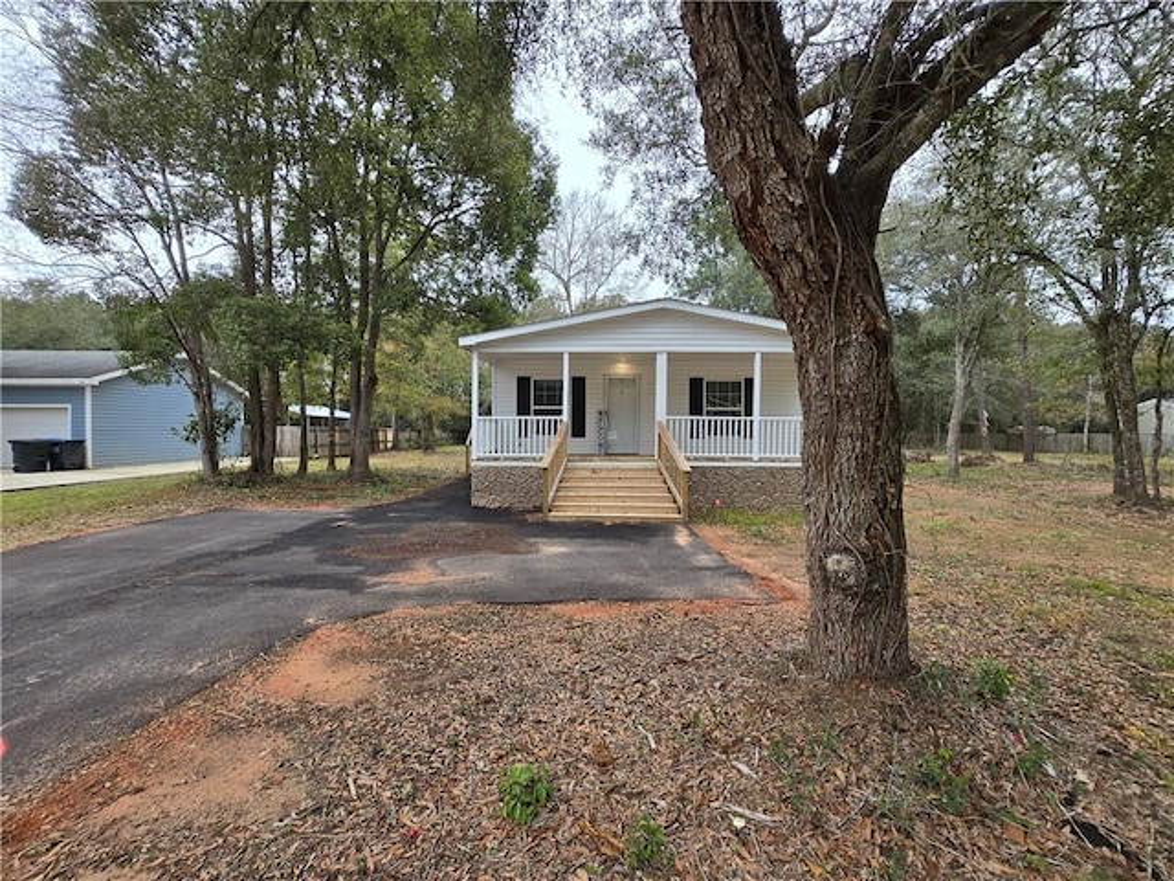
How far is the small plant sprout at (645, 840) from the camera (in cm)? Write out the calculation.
Endpoints: (644, 815), (644, 872)
True span: about 21.0 cm
Span in the image = 872 - 815 = 57 px
Focal length: about 530 px
Depth = focal length * true span / span in the image = 530 * 21.0 / 57 = 195.3 cm
